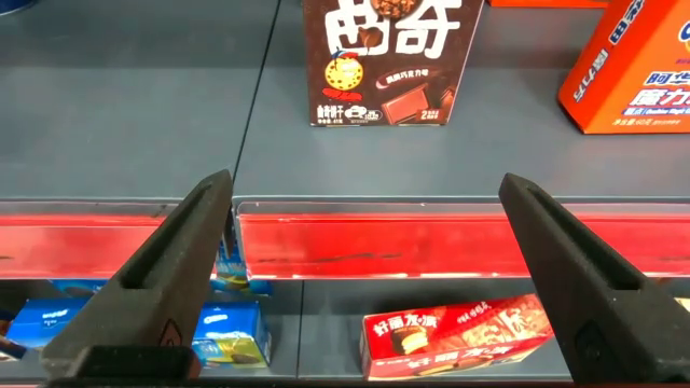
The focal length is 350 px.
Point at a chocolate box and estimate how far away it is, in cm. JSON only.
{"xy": [386, 44], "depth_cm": 19.0}
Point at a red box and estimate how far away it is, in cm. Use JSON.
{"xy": [421, 343], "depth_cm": 44.2}
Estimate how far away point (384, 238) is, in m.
0.196
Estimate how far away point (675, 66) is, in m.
0.192
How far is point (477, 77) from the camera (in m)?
0.268
